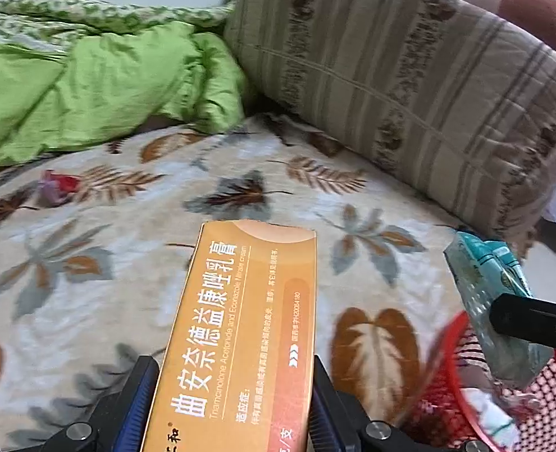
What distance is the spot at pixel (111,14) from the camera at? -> 67.7 cm
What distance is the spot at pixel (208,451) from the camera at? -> 7.5 cm
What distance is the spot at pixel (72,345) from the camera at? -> 22.7 cm
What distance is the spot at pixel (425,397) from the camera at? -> 27.6 cm
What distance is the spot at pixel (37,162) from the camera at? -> 52.2 cm
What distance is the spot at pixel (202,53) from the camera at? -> 76.2 cm
